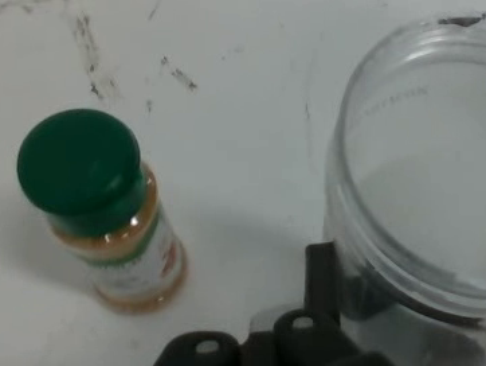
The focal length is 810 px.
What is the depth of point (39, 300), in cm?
33.3
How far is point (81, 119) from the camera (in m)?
0.26
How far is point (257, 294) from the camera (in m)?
0.34
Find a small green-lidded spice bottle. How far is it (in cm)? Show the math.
Pixel: (83, 172)
Endpoints: (55, 236), (156, 186)
Apparent size = √((156 - 55)² + (236 - 186)²) = 113 px
Real size ≈ 3.5 cm
Distance = focal length · real size / apparent size = 810 · 3.5 / 113 = 25.1 cm
